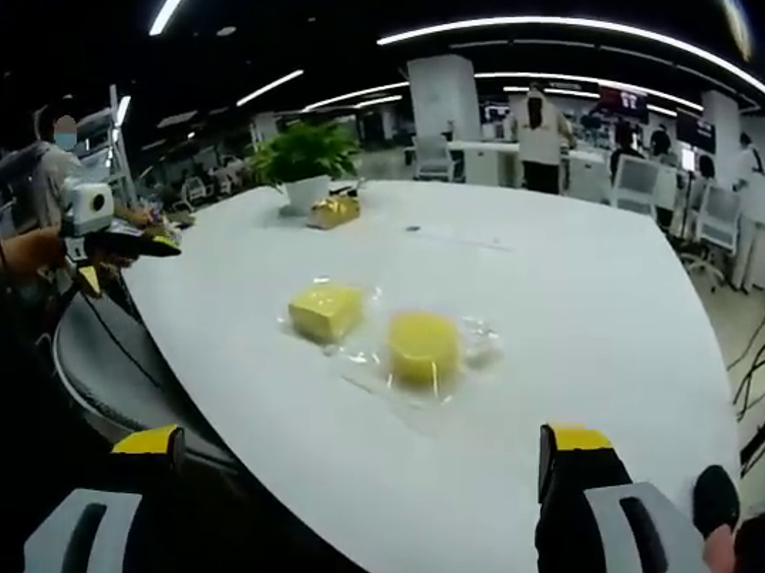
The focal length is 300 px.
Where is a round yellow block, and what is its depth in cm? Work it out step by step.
Pixel: (423, 340)
Edges: (390, 347), (458, 347)
Span in pixels = 458 - 390 = 68 px
Real span ≈ 7.3 cm
Distance = focal length * real span / span in pixels = 300 * 7.3 / 68 = 32.2 cm
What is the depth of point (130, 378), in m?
0.275
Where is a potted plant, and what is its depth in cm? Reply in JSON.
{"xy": [309, 155], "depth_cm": 85.6}
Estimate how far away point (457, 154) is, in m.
2.968
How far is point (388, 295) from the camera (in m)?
0.472
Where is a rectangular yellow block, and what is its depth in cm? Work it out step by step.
Pixel: (324, 312)
Edges: (289, 313), (361, 313)
Span in pixels = 361 - 289 = 72 px
Real span ≈ 10.1 cm
Distance = focal length * real span / span in pixels = 300 * 10.1 / 72 = 42.1 cm
